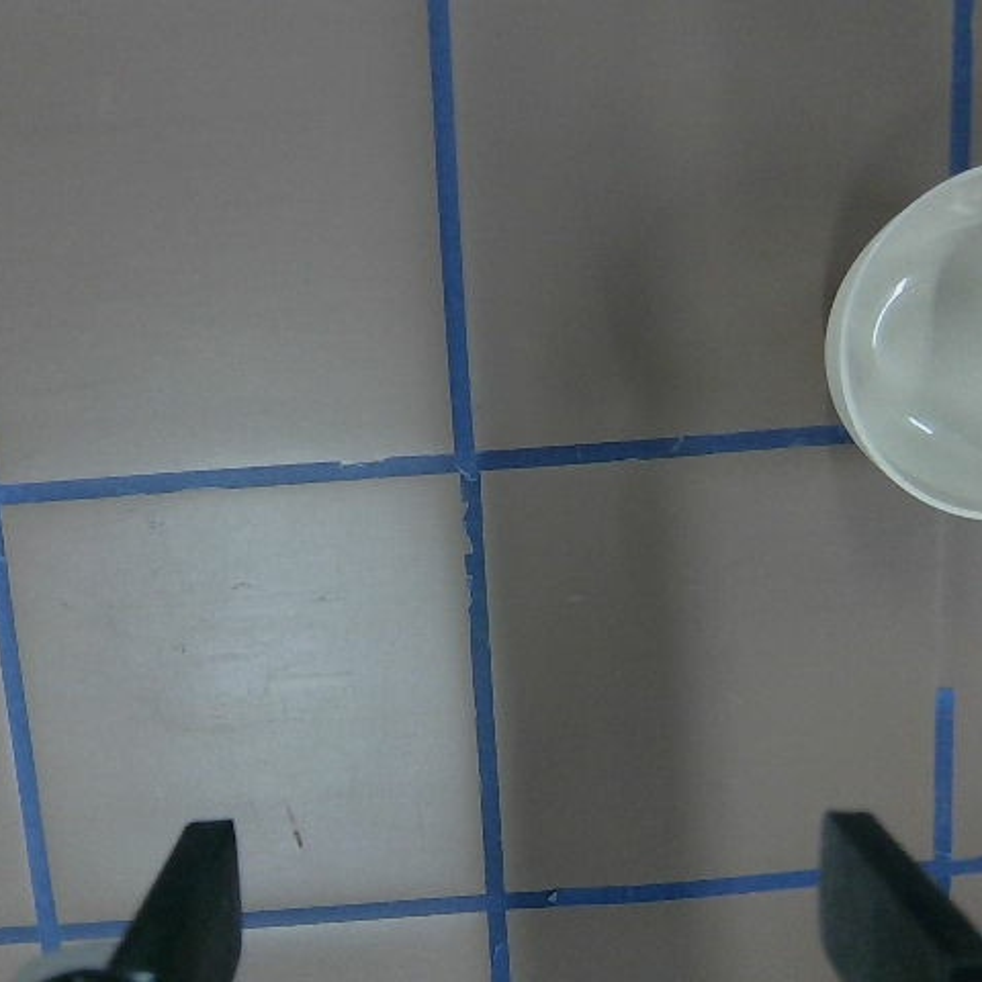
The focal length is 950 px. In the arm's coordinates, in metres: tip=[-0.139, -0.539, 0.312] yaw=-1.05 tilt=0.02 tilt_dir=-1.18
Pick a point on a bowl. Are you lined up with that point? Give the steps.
Bowl: at (946, 297)
Where the gripper would land: (467, 535)
Error right in the picture ≈ 0.234 m
Error up in the picture ≈ 0.114 m
Picture right, in the arm's axes = (cos(yaw), sin(yaw)) = (cos(-1.05), sin(-1.05)) = (0.498, -0.867)
Picture up, in the arm's axes = (-sin(yaw), cos(yaw)) = (0.867, 0.498)
Move = error right · picture right + error up · picture up = 0.234 · (0.498, -0.867) + 0.114 · (0.867, 0.498) = (0.215, -0.146) m
New position = tip + move = (-0.139, -0.539) + (0.215, -0.146) = (0.076, -0.685) m
Length of the move = √(0.215² + (-0.146)²) = 0.260 m
Lined up (within 0.02 m)? 0.260 ≥ 0.02, so no
